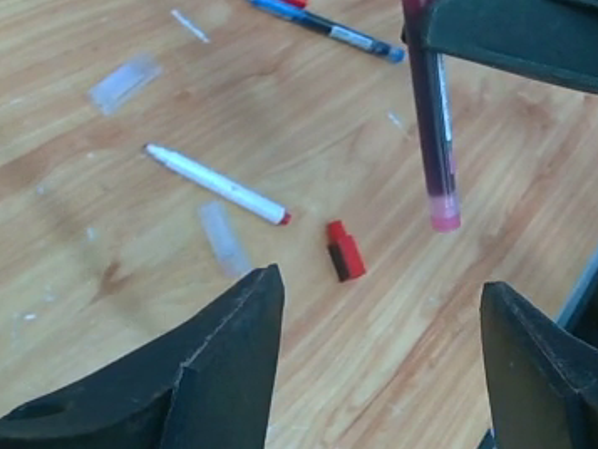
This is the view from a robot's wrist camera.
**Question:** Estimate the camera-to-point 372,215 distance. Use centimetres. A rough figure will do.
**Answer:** About 40 cm

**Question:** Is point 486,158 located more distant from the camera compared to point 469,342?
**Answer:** Yes

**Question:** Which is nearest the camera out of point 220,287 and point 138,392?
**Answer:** Point 138,392

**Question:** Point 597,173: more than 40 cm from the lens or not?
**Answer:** Yes

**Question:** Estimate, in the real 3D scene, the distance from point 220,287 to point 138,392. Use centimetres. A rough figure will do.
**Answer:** About 25 cm

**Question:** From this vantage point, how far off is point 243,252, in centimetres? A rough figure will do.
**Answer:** About 35 cm

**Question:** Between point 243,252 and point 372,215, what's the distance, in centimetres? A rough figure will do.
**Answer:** About 9 cm

